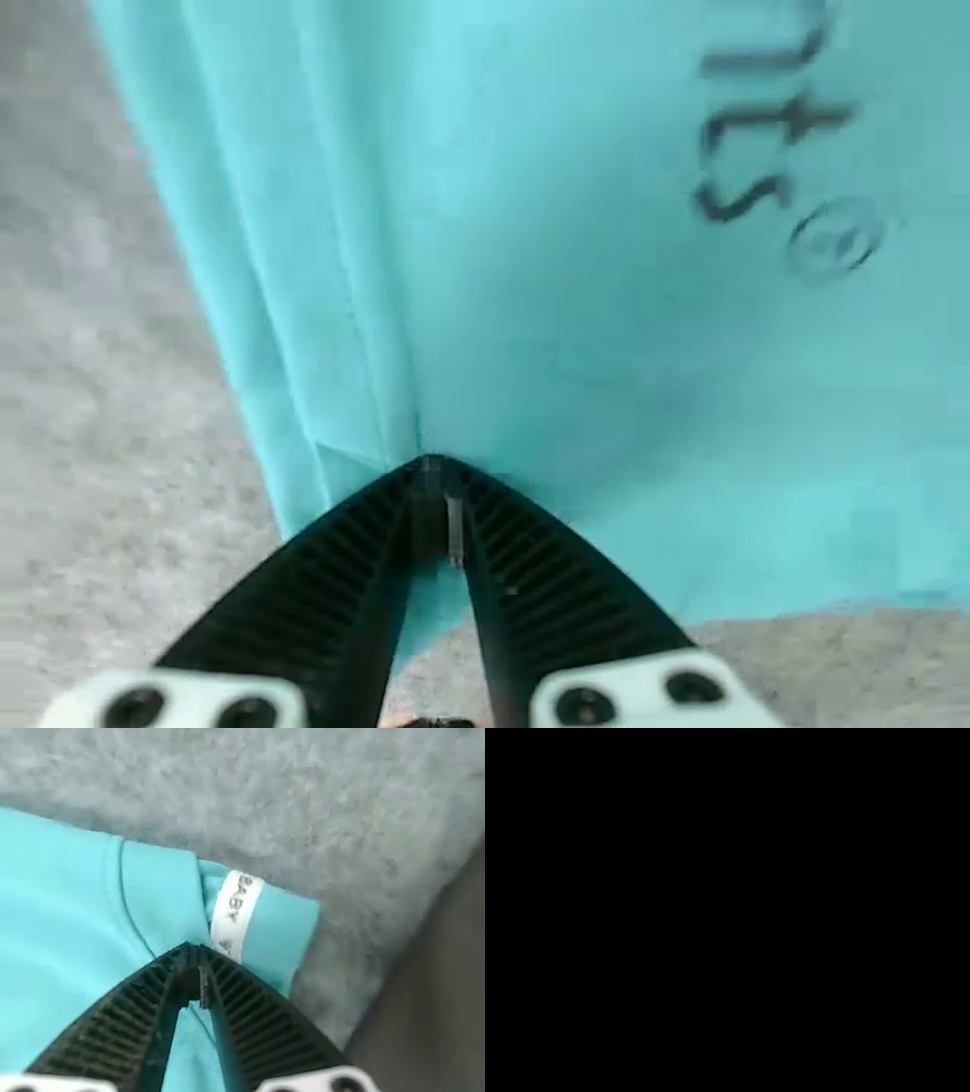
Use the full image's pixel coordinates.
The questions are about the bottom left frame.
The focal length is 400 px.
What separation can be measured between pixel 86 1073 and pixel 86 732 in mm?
83

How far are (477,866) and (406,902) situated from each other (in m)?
0.02

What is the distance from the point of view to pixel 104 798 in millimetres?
112

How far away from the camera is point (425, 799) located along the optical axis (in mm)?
114

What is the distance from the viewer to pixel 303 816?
0.376 feet

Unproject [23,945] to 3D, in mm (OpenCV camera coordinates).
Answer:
(-65, 11, 117)

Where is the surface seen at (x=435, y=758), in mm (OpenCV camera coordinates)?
(51, -40, 109)

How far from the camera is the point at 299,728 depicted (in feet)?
0.35

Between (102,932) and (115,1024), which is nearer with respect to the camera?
(115,1024)

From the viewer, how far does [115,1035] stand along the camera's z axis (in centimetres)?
9.0

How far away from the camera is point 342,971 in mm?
136

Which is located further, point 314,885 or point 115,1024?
point 314,885

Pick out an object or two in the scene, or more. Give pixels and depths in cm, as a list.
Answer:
- neck label [233,911]: 11.7 cm

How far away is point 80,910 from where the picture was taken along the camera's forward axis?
4.48 inches

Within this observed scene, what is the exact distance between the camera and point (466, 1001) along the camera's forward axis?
0.12 meters

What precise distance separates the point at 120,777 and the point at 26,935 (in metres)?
0.05

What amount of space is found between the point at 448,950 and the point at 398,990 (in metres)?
0.02
